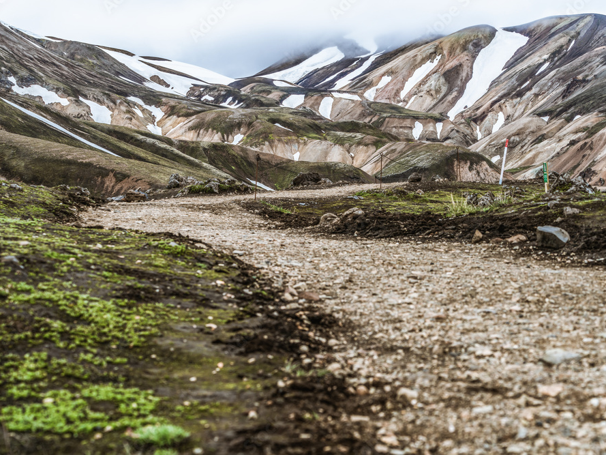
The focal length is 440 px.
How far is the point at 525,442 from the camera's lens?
394 cm

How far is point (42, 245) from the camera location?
811 centimetres

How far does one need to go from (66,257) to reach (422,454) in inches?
262

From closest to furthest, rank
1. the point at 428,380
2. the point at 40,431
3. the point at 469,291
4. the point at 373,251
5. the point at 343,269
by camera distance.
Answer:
the point at 40,431 < the point at 428,380 < the point at 469,291 < the point at 343,269 < the point at 373,251

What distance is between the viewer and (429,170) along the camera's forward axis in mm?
78946

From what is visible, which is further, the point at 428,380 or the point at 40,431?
the point at 428,380

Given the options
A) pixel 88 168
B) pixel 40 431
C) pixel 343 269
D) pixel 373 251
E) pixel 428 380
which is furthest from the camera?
pixel 88 168

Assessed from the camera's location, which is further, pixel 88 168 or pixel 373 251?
pixel 88 168

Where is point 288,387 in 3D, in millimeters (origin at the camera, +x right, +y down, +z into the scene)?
(-162, 1818, 4987)

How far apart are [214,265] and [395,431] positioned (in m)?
6.06

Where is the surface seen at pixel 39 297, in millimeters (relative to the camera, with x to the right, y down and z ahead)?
(-3620, 964, 6005)

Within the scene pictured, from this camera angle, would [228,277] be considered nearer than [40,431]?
No

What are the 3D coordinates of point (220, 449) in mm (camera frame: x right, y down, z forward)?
(-714, 1924, 3801)

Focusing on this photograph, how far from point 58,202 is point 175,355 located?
14.6 metres

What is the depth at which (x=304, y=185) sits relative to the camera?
130 feet

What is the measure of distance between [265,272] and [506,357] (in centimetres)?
553

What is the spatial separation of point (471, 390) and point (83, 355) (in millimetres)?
4443

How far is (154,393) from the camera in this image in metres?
4.62

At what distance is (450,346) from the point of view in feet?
19.9

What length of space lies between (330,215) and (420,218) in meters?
3.49

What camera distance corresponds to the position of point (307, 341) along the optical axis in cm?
635

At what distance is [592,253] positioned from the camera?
34.3ft

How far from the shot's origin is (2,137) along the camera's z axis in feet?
165
